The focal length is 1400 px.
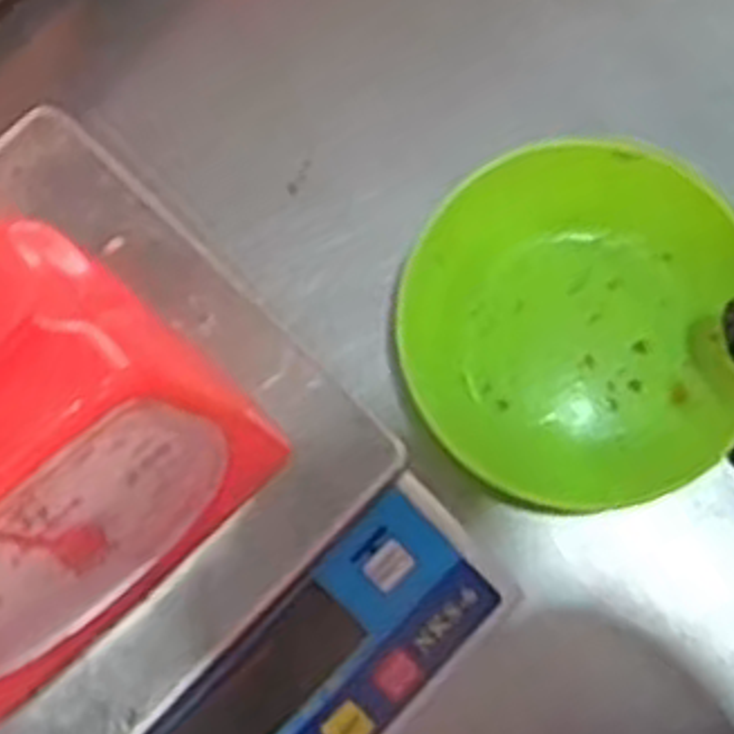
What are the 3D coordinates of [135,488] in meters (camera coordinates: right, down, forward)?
(-0.065, 0.034, 0.401)

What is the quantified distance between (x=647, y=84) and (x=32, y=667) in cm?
33.3

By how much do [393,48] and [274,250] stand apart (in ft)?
0.33

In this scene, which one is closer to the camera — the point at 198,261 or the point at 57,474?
the point at 57,474

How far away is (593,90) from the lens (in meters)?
0.57

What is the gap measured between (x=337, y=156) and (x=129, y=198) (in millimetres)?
122

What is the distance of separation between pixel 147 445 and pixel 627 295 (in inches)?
8.74

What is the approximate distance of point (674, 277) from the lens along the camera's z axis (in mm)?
533

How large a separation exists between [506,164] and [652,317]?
82mm

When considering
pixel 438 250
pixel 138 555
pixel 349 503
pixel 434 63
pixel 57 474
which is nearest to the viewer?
pixel 57 474

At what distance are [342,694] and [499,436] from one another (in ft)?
0.37

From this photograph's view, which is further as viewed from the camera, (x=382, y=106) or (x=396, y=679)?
(x=382, y=106)

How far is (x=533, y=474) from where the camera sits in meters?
0.53

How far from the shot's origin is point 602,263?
21.15 inches

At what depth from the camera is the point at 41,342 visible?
0.34 metres

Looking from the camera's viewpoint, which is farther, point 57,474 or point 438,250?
point 438,250

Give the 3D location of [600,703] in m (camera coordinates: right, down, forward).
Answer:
(0.086, 0.123, 0.524)

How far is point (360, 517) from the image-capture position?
1.560 feet

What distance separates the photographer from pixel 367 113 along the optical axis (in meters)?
0.57

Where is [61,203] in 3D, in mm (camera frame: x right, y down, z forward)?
(-103, -55, 472)

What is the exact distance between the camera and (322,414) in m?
0.47

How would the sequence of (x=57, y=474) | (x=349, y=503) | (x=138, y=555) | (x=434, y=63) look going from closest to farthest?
(x=57, y=474)
(x=138, y=555)
(x=349, y=503)
(x=434, y=63)

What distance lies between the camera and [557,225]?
0.52m
